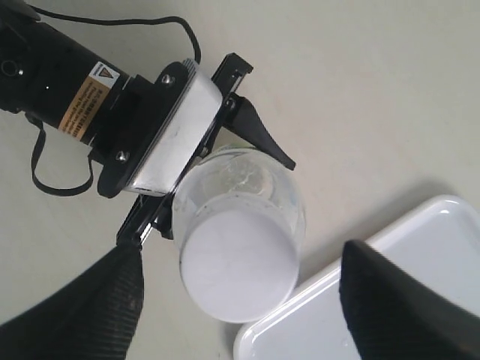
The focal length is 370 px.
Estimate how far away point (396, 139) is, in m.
0.356
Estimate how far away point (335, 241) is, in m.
0.344
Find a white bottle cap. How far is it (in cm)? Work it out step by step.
Location: (238, 265)
Opposite edges: (193, 298), (283, 230)
Span in the image = √((283 - 193)² + (298 - 230)²) = 113 px
Real span ≈ 3.5 cm
Distance from the camera = focal length · real span / span in the image = 370 · 3.5 / 113 = 11.5 cm
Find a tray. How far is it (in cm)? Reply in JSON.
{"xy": [315, 330], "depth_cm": 33.4}
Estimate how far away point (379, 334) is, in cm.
9.2
